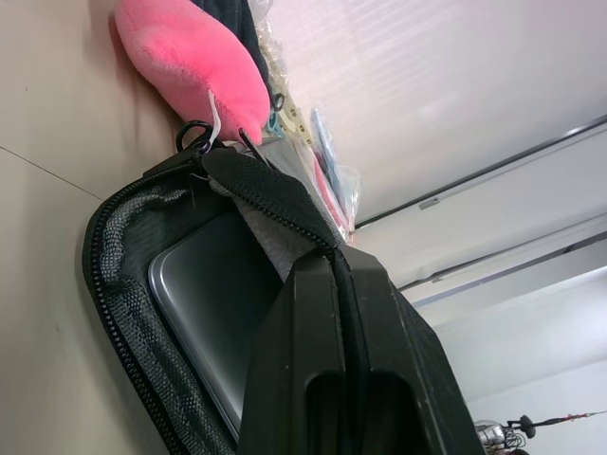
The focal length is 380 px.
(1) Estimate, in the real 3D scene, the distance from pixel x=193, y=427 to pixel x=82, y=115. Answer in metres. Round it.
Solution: 0.13 metres or so.
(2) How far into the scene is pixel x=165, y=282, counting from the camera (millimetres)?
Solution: The camera is 116 millimetres from pixel x=165, y=282.
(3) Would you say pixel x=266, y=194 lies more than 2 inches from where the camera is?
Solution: yes
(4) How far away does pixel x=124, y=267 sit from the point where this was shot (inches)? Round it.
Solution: I'd estimate 4 inches.
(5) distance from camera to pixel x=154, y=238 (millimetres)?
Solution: Close to 122 millimetres.
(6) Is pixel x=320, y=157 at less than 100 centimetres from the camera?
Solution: yes
